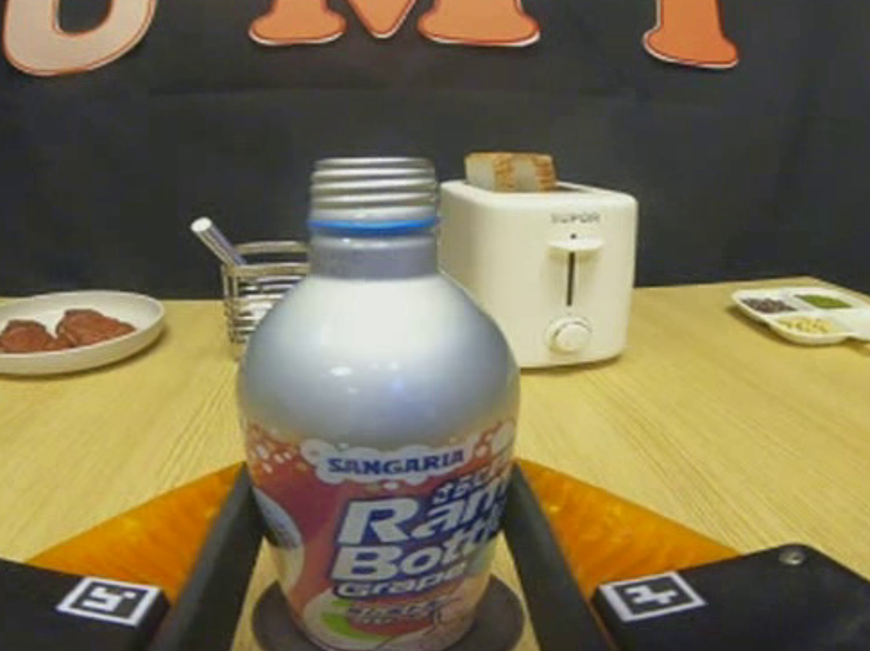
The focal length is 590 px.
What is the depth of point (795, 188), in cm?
69.3
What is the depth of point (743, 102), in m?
0.67
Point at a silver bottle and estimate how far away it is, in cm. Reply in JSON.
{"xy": [376, 372], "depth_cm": 10.4}
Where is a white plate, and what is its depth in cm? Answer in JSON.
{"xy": [58, 363], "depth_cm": 38.3}
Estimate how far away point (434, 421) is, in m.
0.10
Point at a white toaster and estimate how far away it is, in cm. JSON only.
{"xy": [536, 247], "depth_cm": 37.6}
